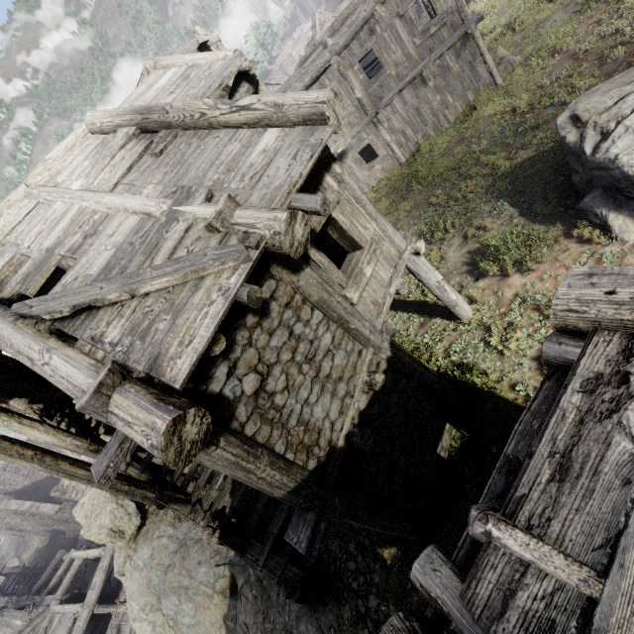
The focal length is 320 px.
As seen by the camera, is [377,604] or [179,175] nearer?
[179,175]

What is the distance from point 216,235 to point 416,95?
13946 mm

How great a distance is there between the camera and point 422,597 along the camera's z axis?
5.77 meters

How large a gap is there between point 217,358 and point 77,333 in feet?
6.00

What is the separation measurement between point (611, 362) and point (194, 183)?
531 cm

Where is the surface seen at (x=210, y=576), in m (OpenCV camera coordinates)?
(-3.40, 8.28, 10.13)

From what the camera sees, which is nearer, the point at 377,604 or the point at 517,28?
the point at 377,604

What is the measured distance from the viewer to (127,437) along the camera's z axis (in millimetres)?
3275

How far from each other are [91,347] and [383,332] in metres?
4.44

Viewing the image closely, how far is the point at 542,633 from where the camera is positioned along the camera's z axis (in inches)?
50.6

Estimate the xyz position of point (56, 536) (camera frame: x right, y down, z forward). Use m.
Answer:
(-31.68, 26.74, 38.62)

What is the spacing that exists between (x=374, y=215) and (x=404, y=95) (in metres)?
11.1

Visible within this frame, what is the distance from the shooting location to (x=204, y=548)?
10578 millimetres

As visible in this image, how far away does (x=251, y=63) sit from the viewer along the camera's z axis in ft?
22.5

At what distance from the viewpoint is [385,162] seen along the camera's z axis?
51.5 ft

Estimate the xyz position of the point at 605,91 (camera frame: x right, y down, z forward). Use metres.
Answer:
(6.20, -4.84, 6.81)

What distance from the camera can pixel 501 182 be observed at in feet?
32.6

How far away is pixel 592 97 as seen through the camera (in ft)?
22.6

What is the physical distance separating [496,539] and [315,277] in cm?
380

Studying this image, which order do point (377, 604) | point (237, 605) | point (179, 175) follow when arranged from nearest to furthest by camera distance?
point (179, 175) → point (377, 604) → point (237, 605)

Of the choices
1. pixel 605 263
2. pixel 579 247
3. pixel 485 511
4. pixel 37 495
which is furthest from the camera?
pixel 37 495

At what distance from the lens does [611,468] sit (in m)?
1.41

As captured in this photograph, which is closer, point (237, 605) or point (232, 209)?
point (232, 209)
